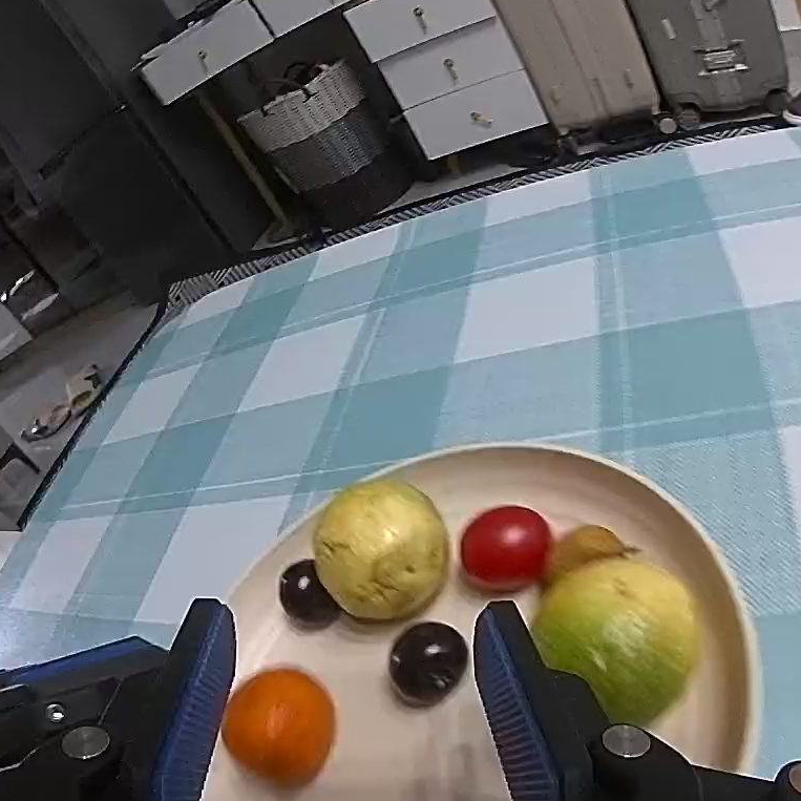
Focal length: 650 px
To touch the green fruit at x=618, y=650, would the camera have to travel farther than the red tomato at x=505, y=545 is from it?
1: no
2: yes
1
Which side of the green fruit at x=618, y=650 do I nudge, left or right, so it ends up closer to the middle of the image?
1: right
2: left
1
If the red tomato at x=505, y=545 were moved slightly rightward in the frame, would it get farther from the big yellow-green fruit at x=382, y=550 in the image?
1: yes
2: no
1
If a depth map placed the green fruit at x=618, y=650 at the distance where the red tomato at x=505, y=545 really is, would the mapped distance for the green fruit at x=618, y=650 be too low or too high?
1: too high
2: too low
1
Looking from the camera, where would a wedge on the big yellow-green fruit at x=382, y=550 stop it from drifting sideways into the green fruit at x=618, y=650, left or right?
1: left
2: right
2
